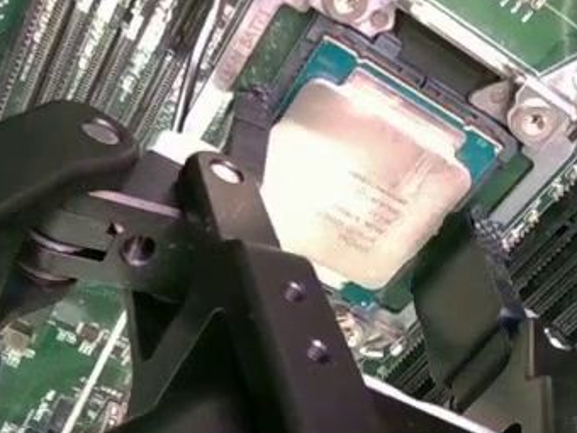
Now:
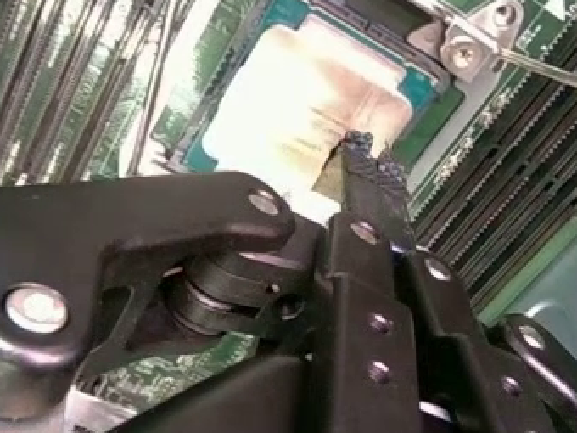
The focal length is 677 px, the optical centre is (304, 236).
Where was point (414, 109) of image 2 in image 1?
[473, 179]
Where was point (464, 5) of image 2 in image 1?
[539, 64]
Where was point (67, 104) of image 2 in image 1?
hidden
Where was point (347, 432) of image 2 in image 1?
on the gripper
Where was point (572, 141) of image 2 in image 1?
out of view
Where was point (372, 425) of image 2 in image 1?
on the gripper
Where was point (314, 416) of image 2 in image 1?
on the gripper
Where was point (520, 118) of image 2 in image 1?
out of view
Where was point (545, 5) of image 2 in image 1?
out of view
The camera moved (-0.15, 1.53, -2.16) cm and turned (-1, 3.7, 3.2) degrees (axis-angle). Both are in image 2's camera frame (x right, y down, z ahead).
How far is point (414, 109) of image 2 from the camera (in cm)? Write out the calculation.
In image 1: (473, 179)
Lens distortion: small
Without the rotation = (473, 179) rotated by (1, -3.7, -3.2) degrees = (424, 160)
Shift in y = 160 - 109 = 51 px
Pixels from centre = 160 - 236 = -76 px
Depth = (focal length · move down - pixels from centre · move ahead) / shift = (677 · 1.53 - (-76) · (-2.16)) / 51 = (1035.81 - 164.16) / 51 = 871.65 / 51 = 17.1 cm
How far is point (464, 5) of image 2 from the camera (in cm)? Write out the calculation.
In image 1: (539, 64)
Lens distortion: small
Without the rotation = (539, 64) rotated by (1, -3.7, -3.2) degrees = (482, 43)
Shift in y = 43 - 5 = 38 px
Pixels from centre = 43 - 236 = -193 px
Depth = (focal length · move down - pixels from centre · move ahead) / shift = (677 · 1.53 - (-193) · (-2.16)) / 38 = (1035.81 - 416.88) / 38 = 618.93 / 38 = 16.3 cm
